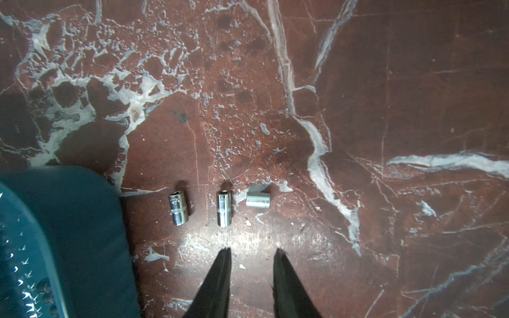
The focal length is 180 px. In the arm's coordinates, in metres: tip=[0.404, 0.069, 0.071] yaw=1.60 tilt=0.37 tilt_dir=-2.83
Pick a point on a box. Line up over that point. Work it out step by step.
Box: pixel (69, 220)
Going straight down, the gripper lands at: (258, 212)
Gap right in the picture ≈ -0.120 m
Gap up in the picture ≈ 0.010 m, after correcting for the viewing angle (in raw pixels, the point is below the landing spot)
Picture right, in the arm's axes = (cos(yaw), sin(yaw)) = (cos(1.60), sin(1.60)) = (-0.029, 1.000)
Picture up, in the arm's axes = (-sin(yaw), cos(yaw)) = (-1.000, -0.029)
Move = gap right · picture right + gap up · picture up = -0.120 · (-0.029, 1.000) + 0.010 · (-1.000, -0.029) = (-0.007, -0.120) m
Goal = tip + move = (0.404, 0.069) + (-0.007, -0.120) = (0.397, -0.051) m
Distance to move = √((-0.007)² + (-0.120)²) = 0.120 m
Lined up already (within 0.02 m)? 0.120 ≥ 0.02, so no
